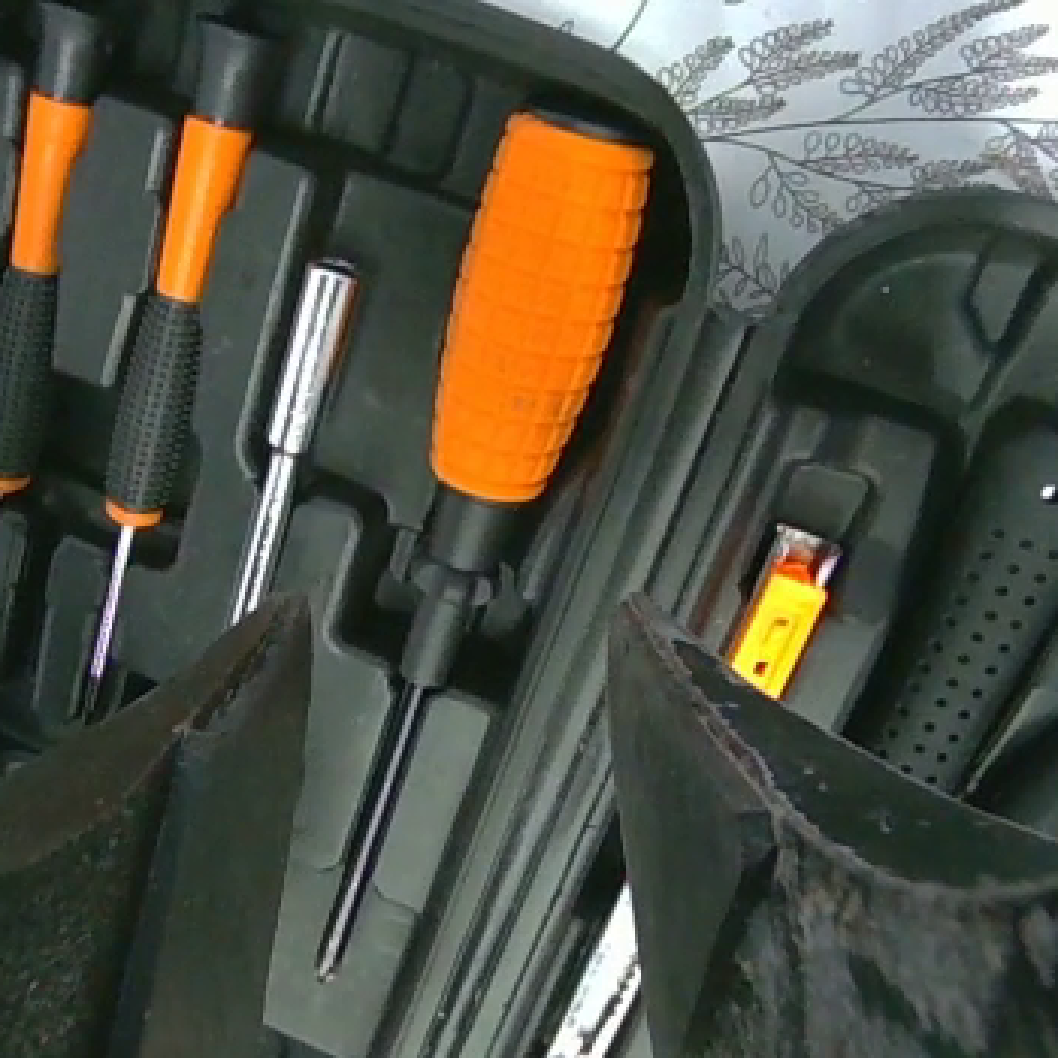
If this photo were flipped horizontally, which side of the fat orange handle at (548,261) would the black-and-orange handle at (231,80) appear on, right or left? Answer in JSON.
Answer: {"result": "right"}
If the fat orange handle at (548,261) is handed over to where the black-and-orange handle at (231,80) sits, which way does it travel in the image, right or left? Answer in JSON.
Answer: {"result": "left"}
